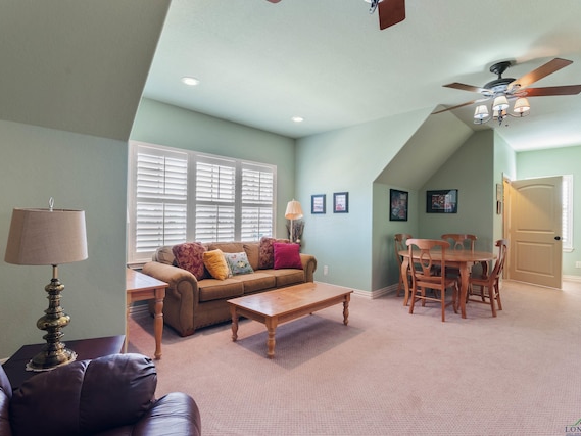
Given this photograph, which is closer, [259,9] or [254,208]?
[259,9]

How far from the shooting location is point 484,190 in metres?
4.97

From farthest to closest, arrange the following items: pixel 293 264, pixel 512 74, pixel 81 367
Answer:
pixel 293 264
pixel 512 74
pixel 81 367

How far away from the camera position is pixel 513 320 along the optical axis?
11.9 feet

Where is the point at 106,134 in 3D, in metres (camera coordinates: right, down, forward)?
(-1.21, -0.55, 1.92)

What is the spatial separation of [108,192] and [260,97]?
223 cm

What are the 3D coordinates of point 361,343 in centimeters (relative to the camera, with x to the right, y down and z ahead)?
(69, 122, 288)

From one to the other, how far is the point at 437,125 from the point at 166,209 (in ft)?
12.8

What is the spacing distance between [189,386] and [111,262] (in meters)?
1.03

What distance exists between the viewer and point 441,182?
5461 millimetres

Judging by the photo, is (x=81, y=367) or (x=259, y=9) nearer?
(x=81, y=367)

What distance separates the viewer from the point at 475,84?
3.20 meters

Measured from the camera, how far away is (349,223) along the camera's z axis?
15.6ft

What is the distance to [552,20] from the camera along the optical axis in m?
2.16

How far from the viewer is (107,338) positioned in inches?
69.3

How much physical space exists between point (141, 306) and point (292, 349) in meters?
2.00

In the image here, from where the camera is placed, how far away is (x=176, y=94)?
348 centimetres

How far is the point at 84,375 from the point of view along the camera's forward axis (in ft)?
3.75

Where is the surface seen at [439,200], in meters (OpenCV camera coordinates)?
(2.73, -0.32, 5.46)

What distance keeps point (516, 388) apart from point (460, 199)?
371 cm

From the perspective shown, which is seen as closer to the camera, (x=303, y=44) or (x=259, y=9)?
(x=259, y=9)

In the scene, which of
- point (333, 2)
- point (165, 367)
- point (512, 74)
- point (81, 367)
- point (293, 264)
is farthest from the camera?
point (293, 264)

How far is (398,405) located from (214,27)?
297 cm
